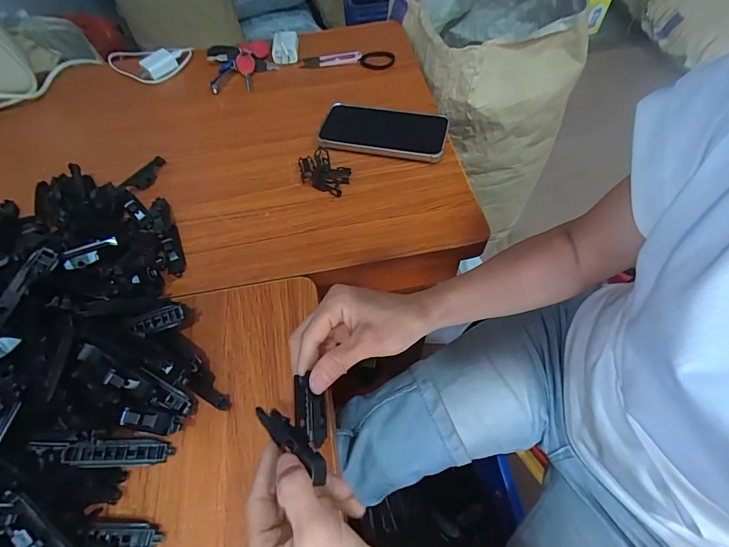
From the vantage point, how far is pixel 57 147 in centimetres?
59.4

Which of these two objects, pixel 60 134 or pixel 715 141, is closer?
pixel 715 141

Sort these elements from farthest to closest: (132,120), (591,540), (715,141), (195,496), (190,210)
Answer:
1. (132,120)
2. (190,210)
3. (591,540)
4. (195,496)
5. (715,141)

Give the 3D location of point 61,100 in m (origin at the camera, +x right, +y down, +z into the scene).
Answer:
(-0.510, -0.291, 0.624)

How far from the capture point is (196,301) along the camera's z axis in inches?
15.27

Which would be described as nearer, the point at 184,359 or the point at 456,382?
the point at 184,359

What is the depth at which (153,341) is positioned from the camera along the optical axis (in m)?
0.327

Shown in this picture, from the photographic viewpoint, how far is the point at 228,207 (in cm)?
45.4

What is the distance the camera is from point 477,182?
730mm

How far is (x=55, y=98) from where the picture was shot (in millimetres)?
628

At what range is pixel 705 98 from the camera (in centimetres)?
23.0

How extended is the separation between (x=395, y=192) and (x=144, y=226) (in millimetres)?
304

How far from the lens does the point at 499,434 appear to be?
428 millimetres

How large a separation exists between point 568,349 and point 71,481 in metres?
0.479

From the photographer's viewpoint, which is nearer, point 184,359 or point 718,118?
point 718,118

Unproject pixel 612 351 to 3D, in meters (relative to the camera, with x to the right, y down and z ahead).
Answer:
(0.226, 0.071, 0.338)

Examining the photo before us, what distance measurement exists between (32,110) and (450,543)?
0.969 meters

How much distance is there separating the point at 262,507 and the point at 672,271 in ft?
0.974

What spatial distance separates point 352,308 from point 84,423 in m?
0.237

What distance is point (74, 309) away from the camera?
0.326 meters

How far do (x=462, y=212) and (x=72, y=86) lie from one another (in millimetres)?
699

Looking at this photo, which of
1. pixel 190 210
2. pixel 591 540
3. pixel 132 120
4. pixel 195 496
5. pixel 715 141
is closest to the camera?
pixel 715 141

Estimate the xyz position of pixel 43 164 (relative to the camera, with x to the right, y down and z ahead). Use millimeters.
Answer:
(-507, -172, 585)
